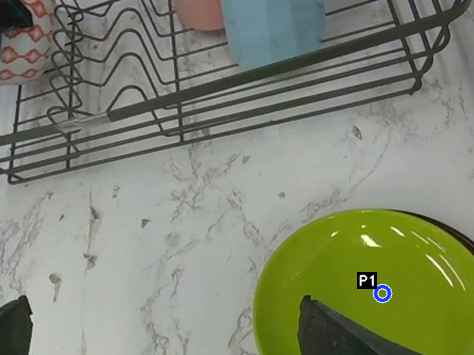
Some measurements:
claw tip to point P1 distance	0.233 m
